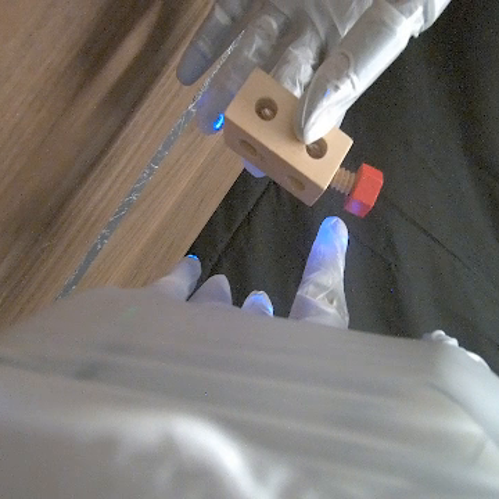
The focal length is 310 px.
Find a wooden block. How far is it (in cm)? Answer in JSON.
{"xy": [300, 165], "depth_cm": 15.1}
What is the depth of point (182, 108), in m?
0.30
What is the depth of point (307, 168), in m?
0.15
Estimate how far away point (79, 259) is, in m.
0.29
